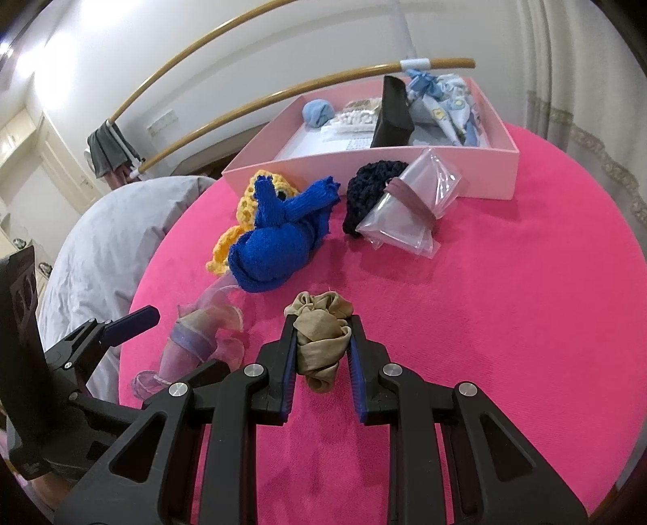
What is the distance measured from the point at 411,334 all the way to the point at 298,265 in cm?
8.9

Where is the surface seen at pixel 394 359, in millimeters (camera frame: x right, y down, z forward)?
(37, 49, 115)

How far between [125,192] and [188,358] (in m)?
0.609

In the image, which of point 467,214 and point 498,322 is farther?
point 467,214

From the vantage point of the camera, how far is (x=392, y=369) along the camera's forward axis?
0.247ft

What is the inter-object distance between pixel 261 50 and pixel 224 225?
1.097 m

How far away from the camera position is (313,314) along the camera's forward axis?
0.106 m

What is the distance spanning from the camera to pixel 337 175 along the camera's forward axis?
182 millimetres

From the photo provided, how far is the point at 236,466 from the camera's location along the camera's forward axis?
0.040 m

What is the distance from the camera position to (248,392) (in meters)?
0.067

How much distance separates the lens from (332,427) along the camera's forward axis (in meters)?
0.110

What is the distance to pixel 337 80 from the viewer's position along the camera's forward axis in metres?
0.754

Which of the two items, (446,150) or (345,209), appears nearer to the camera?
(446,150)

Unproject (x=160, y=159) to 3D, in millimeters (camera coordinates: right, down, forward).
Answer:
(-888, -569, 1094)

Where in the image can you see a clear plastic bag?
[412,201]

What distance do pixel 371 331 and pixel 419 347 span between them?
0.091ft

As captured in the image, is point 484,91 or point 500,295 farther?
point 484,91

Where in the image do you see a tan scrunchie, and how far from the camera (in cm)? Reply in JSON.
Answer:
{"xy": [319, 330], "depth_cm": 10.1}

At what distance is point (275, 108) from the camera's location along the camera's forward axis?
3.580ft
